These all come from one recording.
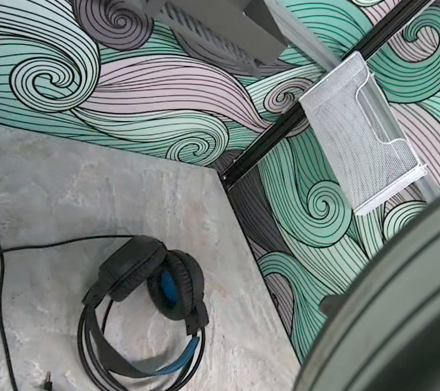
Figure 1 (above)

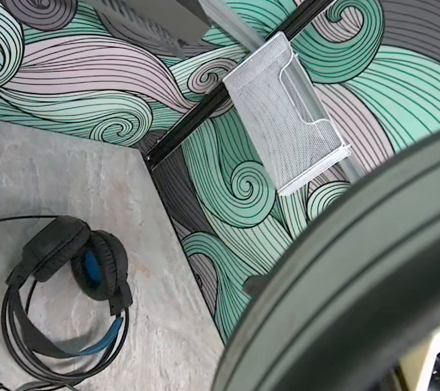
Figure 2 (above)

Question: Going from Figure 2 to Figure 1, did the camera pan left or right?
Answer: left

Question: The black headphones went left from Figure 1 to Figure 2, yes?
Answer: yes

